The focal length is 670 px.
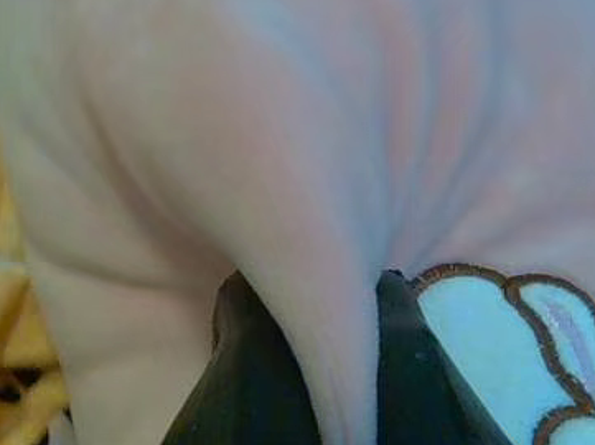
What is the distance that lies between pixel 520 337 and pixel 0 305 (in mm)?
110

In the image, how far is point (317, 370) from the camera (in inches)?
2.59

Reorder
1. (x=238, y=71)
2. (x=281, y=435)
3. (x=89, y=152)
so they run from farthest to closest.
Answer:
(x=89, y=152) > (x=238, y=71) > (x=281, y=435)

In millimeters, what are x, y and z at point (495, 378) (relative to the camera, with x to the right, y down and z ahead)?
(31, 24, 106)

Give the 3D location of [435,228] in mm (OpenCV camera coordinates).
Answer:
(23, 1, 114)

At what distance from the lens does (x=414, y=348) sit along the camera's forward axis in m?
0.07

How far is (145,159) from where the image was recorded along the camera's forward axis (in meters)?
0.09

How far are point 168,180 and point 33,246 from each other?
55 mm

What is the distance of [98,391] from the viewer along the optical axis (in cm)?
11.7

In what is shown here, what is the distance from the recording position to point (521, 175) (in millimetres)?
125

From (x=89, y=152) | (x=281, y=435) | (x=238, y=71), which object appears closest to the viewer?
(x=281, y=435)

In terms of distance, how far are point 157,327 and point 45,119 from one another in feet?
0.14

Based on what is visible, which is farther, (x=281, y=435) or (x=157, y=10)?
(x=157, y=10)

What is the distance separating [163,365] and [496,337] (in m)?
0.05

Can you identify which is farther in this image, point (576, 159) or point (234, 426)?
point (576, 159)

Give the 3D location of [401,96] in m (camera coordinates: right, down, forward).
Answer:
(0.016, -0.020, 0.108)

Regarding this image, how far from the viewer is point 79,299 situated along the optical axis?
0.12 m

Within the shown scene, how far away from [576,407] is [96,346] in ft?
0.26

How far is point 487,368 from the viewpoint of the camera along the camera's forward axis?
0.11 metres

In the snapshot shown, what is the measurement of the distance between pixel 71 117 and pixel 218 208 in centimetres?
4.7

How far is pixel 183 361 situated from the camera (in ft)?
0.35

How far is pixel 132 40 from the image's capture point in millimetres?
97

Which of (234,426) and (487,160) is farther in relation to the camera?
(487,160)
